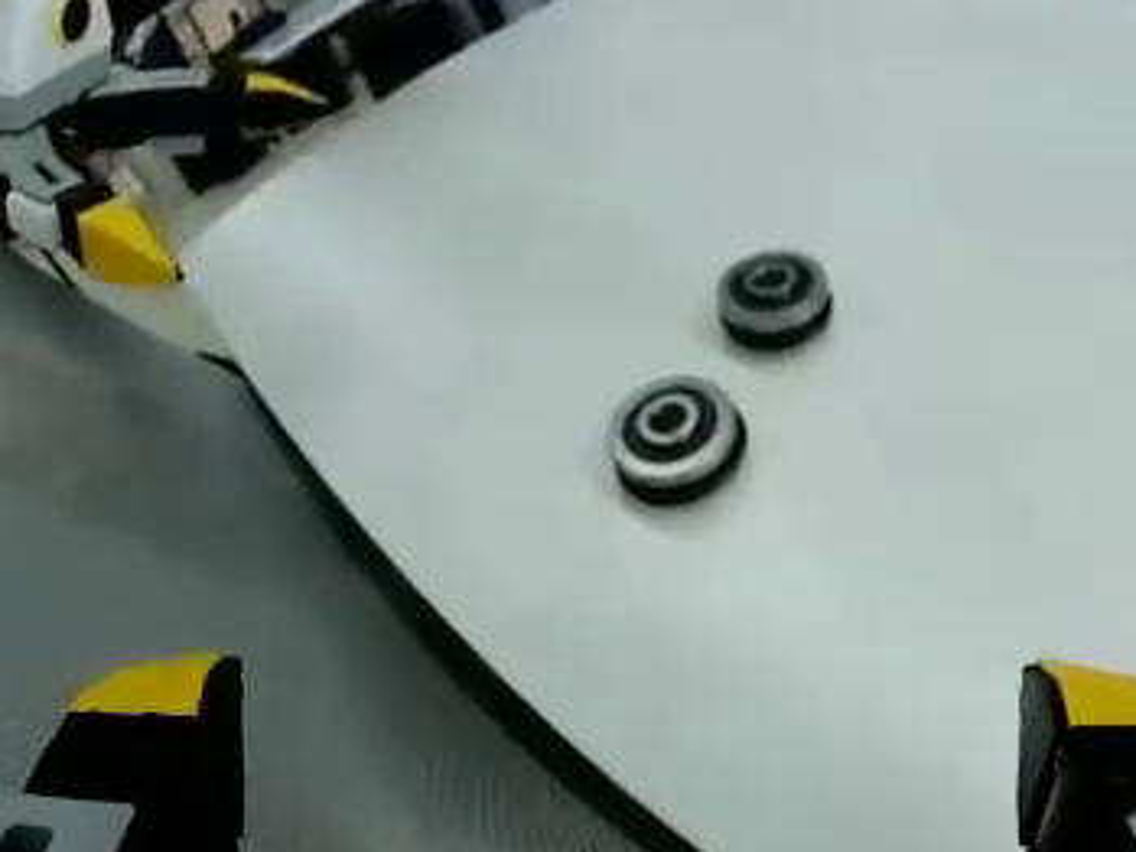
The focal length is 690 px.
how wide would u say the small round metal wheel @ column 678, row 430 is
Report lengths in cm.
4.2 centimetres

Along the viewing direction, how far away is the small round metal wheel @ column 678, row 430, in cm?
21.4 centimetres

